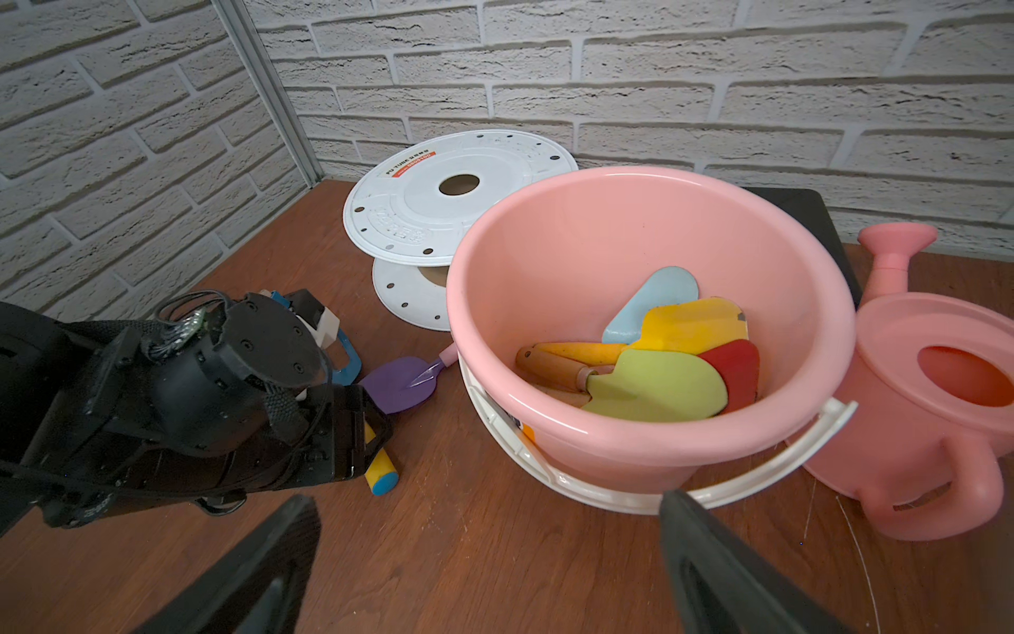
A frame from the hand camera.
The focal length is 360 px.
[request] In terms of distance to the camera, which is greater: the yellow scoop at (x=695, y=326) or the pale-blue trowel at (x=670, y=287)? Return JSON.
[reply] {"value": "pale-blue trowel"}
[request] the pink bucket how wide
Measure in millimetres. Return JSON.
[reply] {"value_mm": 202}
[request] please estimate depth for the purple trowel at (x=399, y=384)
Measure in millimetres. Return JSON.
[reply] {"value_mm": 389}
